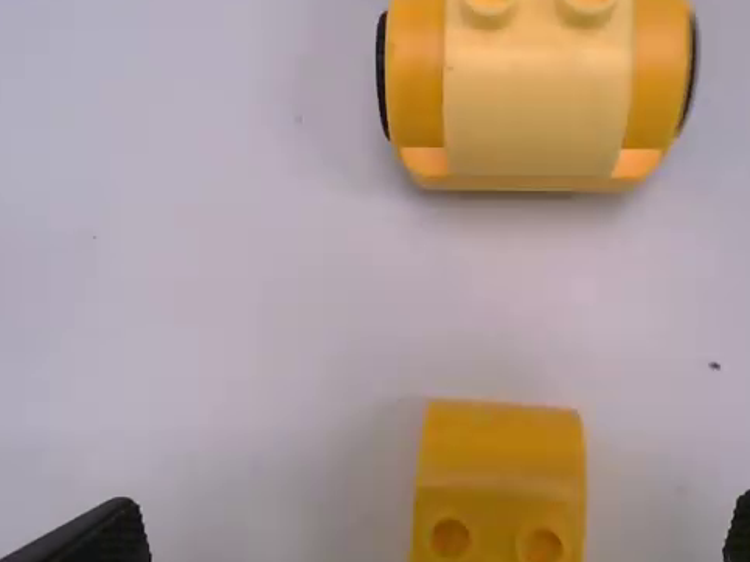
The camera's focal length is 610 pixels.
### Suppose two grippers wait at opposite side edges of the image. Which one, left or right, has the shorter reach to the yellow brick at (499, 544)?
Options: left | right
right

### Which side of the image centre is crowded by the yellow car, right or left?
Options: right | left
right

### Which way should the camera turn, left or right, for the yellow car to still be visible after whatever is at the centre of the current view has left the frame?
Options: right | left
right

